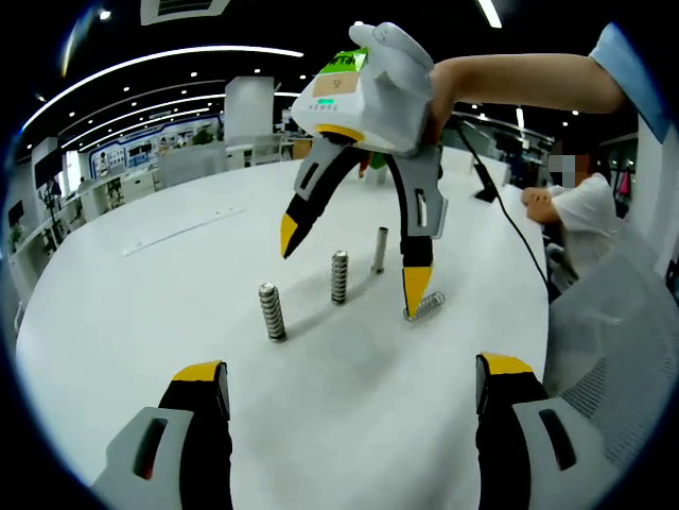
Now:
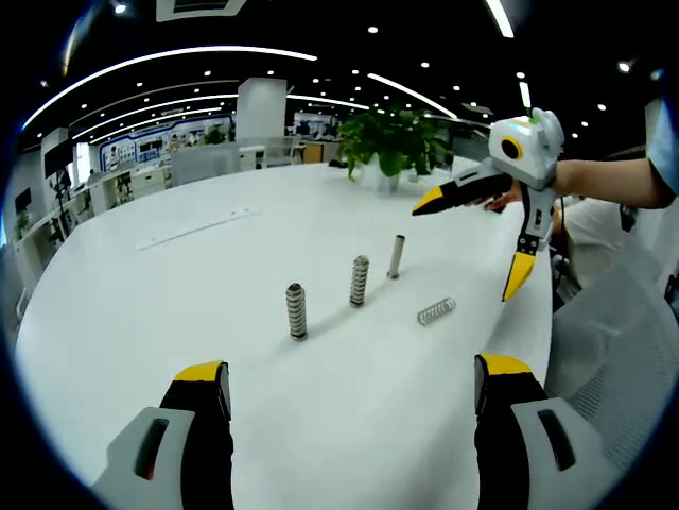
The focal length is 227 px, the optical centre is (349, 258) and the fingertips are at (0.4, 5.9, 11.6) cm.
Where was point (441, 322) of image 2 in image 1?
[430, 318]
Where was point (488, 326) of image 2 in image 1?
[481, 321]
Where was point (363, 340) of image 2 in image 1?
[345, 340]
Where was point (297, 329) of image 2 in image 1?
[275, 331]
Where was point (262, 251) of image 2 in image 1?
[244, 250]
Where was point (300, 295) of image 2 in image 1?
[274, 296]
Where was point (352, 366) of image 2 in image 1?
[334, 367]
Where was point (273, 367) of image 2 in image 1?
[256, 368]
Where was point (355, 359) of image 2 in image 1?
[338, 360]
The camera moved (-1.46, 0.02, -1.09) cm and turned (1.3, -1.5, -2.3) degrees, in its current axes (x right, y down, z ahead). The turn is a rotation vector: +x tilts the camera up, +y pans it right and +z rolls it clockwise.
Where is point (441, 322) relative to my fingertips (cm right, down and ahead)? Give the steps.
In image 1: (430, 318)
Lens distortion: small
Without the rotation = (430, 318) rotated by (-1.3, 1.5, 2.3) degrees = (435, 328)
Parallax in x = 435 - 441 = -6 px, too small to triangulate
Depth by eye ≈ 23.2 cm
Right of the camera ≈ 10.4 cm
Down from the camera ≈ 7.1 cm
Offset = (right, down, depth) - fingertips = (10.4, 7.1, 23.2) - (0.4, 5.9, 11.6) = (10.0, 1.2, 11.6) cm
Between the fingers? no
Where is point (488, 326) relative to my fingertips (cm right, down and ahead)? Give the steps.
In image 1: (481, 321)
Lens distortion: too large to triangulate
Depth by eye ≈ 22.6 cm
Right of the camera ≈ 16.7 cm
Down from the camera ≈ 8.1 cm
Offset = (right, down, depth) - fingertips = (16.7, 8.1, 22.6) - (0.4, 5.9, 11.6) = (16.3, 2.2, 11.0) cm
Between the fingers? no
